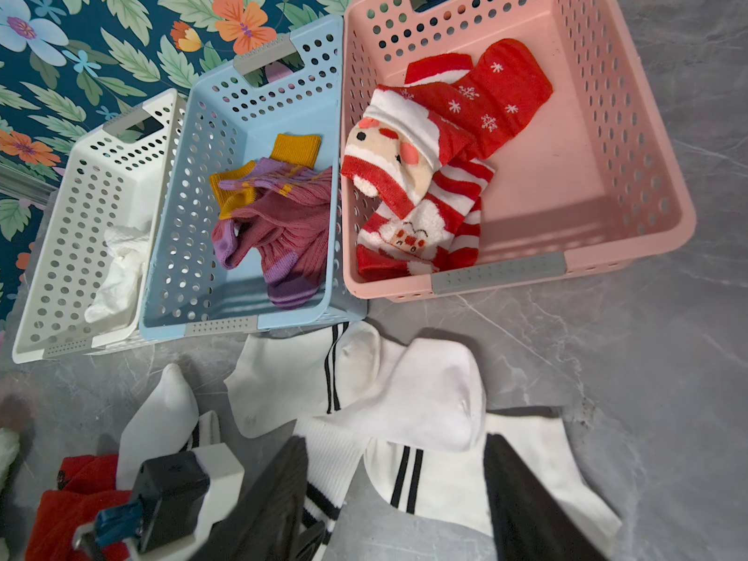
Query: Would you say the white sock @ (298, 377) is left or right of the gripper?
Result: left
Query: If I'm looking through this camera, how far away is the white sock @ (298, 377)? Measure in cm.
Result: 31.2
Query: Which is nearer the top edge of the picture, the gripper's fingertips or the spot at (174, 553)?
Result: the gripper's fingertips
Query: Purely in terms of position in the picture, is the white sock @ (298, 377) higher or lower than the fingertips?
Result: higher
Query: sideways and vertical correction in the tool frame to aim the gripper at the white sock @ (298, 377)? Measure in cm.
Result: 8.8 left, then 13.8 down
